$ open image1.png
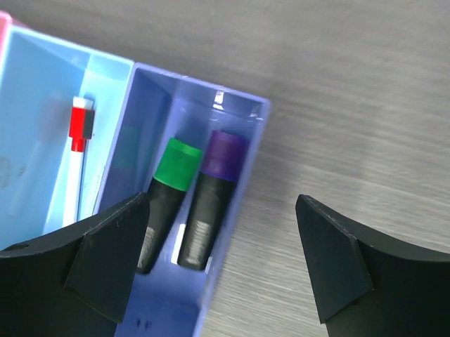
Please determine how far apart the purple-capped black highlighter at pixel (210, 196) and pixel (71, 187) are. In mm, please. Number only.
114

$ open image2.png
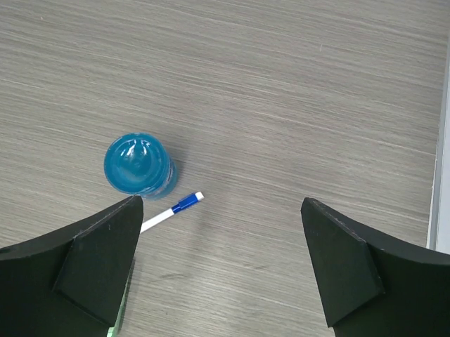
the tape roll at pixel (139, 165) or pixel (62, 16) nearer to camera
tape roll at pixel (139, 165)

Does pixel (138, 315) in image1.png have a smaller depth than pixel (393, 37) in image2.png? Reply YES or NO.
YES.

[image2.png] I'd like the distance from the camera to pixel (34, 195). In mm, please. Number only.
339

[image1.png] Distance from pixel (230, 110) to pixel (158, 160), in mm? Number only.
68

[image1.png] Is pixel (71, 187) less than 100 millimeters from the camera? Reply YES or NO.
NO.

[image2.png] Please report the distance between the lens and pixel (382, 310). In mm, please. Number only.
72

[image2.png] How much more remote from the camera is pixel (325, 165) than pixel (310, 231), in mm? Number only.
217

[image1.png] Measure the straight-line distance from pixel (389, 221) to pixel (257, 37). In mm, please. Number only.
170

